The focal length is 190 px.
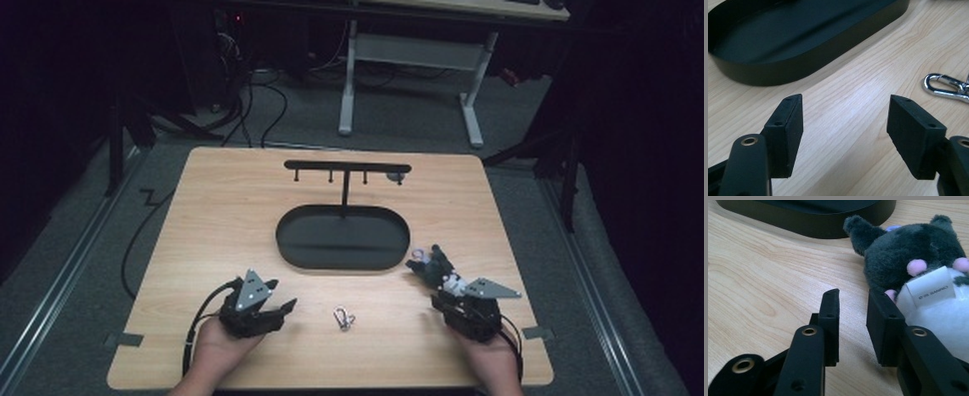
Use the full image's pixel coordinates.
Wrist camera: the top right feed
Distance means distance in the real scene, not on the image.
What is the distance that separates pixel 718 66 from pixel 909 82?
189mm

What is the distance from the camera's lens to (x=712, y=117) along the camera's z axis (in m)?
0.159

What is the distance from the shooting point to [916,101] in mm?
171

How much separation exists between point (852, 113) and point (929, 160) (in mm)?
92

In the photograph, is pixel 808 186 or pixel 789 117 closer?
pixel 789 117

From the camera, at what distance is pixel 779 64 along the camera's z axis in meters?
0.162

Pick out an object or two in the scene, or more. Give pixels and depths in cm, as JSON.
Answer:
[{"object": "tray wall", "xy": [818, 60], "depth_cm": 18.4}, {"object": "carabiner", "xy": [952, 87], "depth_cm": 17.9}]

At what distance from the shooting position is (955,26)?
0.239 meters

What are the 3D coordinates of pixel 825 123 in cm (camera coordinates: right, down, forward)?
(-1.1, 2.1, 15.7)

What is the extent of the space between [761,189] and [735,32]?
239 mm

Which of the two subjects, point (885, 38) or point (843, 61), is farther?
point (885, 38)

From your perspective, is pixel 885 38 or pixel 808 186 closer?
pixel 808 186

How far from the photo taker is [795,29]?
0.234 m

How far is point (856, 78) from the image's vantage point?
0.187m

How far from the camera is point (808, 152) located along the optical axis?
14.1 cm

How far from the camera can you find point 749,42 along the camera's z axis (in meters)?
0.218

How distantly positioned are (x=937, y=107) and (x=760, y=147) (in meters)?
0.155

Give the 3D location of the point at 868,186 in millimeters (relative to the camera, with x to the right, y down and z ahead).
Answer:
(21, 61, 128)
